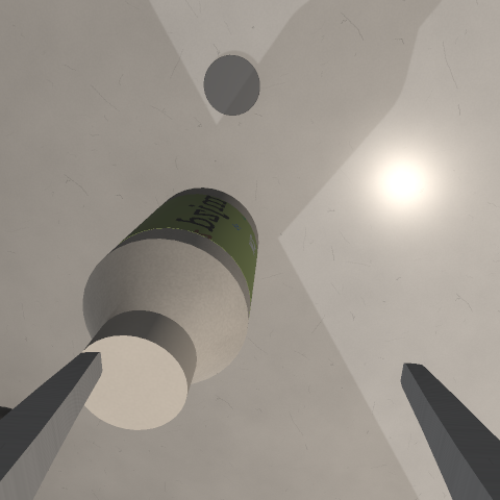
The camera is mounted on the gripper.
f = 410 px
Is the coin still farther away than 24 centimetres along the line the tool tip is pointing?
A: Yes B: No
B: No
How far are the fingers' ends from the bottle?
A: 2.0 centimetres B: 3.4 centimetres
B: 3.4 centimetres
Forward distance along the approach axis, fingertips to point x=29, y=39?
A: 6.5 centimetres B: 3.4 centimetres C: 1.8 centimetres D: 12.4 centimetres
D: 12.4 centimetres
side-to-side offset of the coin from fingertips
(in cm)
1.2 centimetres left.
